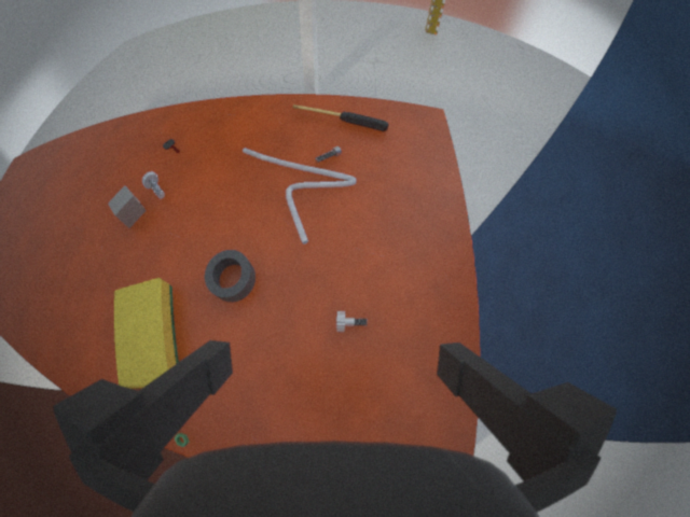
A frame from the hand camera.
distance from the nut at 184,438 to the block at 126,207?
28.3 cm
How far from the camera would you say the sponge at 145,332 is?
21.1 cm
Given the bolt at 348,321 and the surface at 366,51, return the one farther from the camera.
the surface at 366,51
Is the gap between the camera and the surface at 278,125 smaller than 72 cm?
yes
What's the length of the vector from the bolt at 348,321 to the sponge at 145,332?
20.5 cm
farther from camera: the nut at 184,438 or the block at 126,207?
the block
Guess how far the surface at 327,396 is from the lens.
22.4 cm
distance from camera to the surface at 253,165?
32.8 cm
